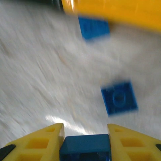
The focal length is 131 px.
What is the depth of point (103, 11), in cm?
12.9
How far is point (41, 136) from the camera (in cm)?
7.2
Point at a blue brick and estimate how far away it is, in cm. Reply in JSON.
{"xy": [85, 147], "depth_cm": 7.0}
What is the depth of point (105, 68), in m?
0.16
